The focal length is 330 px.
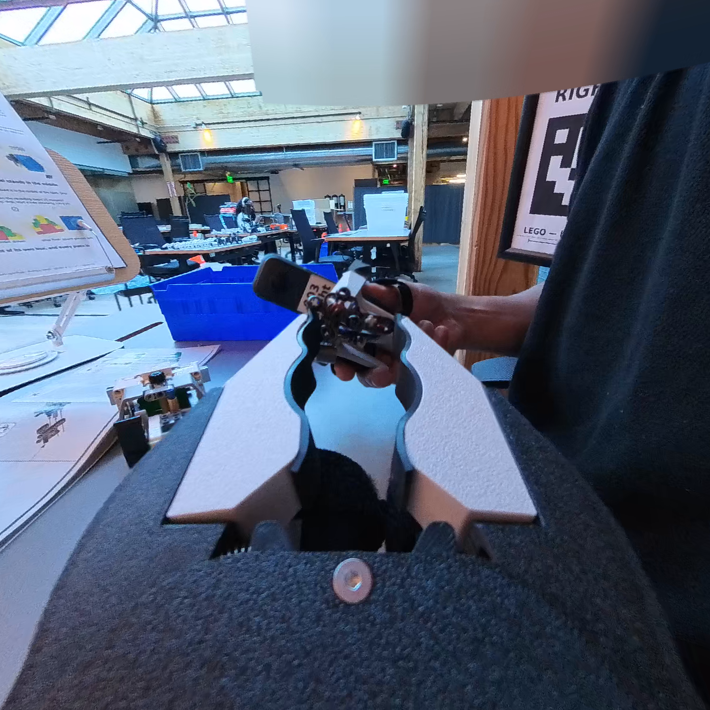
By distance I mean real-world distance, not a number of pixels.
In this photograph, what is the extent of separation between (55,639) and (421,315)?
0.31m

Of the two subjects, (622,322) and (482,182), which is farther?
(482,182)

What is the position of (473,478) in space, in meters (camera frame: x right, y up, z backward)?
(0.025, -0.026, -0.069)

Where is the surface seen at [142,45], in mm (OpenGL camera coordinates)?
(-2915, 4233, -4486)

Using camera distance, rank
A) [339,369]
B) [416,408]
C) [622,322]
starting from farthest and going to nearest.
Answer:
[339,369] > [622,322] > [416,408]

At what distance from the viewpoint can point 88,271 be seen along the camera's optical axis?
0.47m

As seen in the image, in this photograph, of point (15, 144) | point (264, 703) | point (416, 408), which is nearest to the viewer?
point (264, 703)

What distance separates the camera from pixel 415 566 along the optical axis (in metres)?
0.05

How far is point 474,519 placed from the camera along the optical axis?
0.06 meters

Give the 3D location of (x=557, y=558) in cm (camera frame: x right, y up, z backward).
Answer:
(3.5, -3.5, -5.6)

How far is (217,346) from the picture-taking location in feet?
1.76

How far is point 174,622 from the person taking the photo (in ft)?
0.15

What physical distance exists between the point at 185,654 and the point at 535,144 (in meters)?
0.76

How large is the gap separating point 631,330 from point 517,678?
0.23 m

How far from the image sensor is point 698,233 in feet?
0.53

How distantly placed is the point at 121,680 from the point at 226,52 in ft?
20.86

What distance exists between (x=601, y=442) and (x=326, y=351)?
19.0cm

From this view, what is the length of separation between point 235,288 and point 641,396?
509 millimetres

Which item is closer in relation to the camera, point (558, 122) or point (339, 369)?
point (339, 369)

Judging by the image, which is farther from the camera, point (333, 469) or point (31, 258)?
point (31, 258)

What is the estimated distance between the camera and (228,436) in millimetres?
79

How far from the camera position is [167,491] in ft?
0.22

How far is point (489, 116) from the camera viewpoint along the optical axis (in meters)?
0.72
